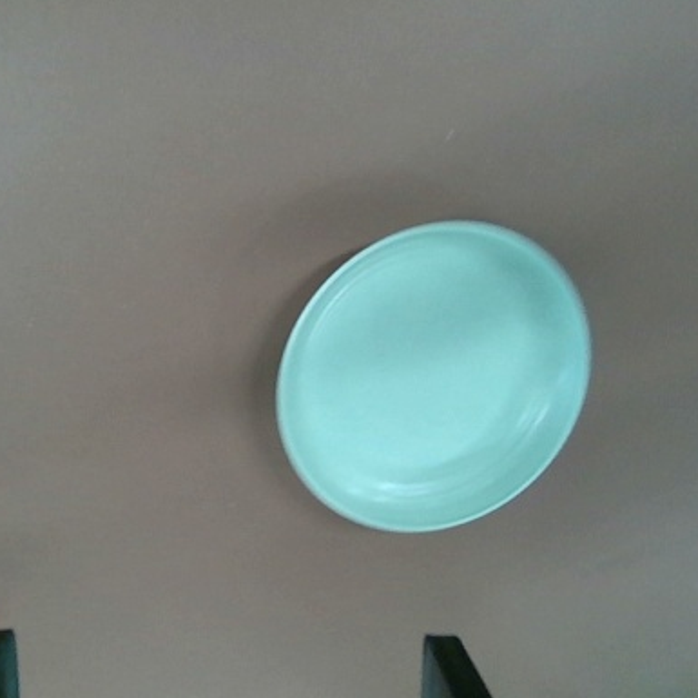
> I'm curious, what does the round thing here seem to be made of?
It seems to be a smooth, glossy material, perhaps glazed ceramic or hard plastic.
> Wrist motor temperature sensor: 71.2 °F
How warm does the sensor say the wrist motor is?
The sensor says the wrist motor is at 71.2 °F.
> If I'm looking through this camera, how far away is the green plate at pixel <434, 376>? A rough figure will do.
45 cm.
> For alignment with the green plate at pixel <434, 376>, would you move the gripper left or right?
Right.
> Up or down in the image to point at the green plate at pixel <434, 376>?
Up.
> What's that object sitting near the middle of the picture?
It's a shallow, mint-green plate or dish.
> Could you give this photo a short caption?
Mint-green plate on a plain surface
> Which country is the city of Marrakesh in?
Marrakesh is in Morocco.
